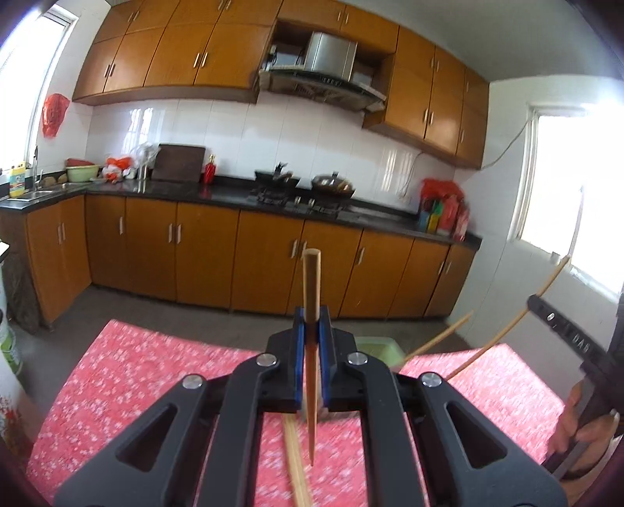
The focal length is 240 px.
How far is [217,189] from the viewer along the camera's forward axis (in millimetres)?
1531

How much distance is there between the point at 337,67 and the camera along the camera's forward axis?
1315 mm

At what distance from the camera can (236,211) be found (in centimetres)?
130.8

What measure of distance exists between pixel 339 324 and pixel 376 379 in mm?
1734

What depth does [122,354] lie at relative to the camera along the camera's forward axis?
12.89 inches

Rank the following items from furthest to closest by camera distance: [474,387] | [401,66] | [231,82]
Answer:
1. [401,66]
2. [231,82]
3. [474,387]

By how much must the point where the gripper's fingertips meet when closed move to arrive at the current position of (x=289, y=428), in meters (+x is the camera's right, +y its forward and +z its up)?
(-0.033, 0.179, -0.243)

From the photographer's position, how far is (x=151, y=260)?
50.79 inches

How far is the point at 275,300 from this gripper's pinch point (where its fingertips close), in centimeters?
147.7

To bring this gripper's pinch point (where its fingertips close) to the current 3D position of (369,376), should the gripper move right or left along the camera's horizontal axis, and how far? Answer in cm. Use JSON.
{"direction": "right", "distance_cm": 1.8}

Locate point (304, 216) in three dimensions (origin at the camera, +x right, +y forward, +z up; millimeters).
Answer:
(-36, 1396, 225)

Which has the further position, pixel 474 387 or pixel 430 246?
pixel 430 246

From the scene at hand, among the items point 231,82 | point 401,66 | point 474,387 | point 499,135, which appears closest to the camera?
point 474,387

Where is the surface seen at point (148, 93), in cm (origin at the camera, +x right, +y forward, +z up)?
(-123.0, 118.4, 121.6)

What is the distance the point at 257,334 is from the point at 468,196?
2.21 meters

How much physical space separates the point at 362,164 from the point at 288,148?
0.65 m

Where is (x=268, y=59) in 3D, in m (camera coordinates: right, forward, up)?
(-0.323, 1.354, 1.483)

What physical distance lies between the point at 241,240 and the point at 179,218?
39.9cm

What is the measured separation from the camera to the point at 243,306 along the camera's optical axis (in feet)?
5.04

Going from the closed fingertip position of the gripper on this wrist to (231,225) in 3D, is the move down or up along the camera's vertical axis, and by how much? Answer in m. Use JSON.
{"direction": "up", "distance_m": 0.202}

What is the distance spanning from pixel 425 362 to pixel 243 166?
5.779 ft

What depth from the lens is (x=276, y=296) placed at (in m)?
1.55

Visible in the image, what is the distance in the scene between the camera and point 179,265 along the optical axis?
1.34 meters

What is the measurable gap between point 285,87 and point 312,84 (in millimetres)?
265

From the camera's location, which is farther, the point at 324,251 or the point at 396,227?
the point at 396,227

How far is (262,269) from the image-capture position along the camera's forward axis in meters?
1.47
